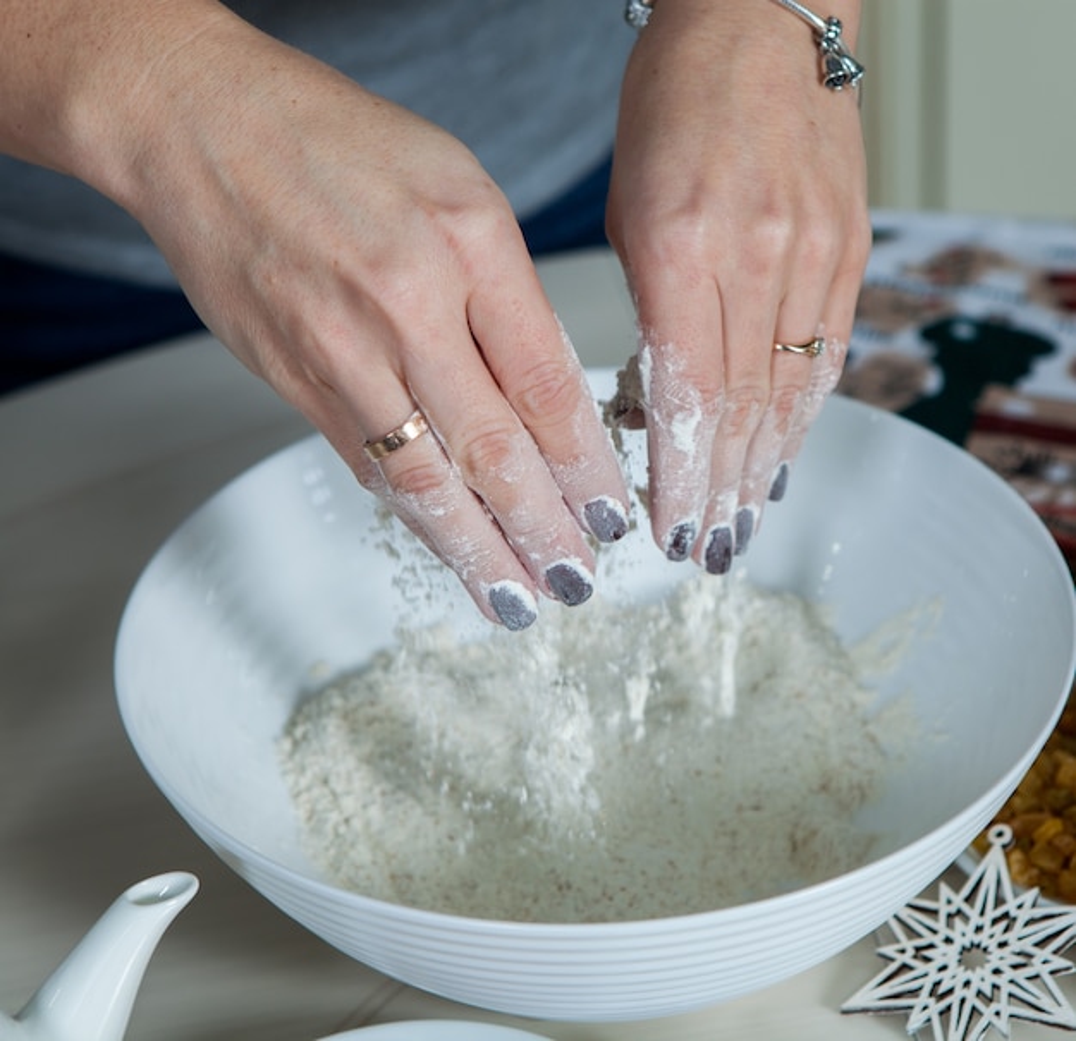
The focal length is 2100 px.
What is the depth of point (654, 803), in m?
0.660
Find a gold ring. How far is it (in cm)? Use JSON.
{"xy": [397, 437], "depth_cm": 58.7}
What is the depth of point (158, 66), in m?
0.585
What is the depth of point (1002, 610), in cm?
67.0
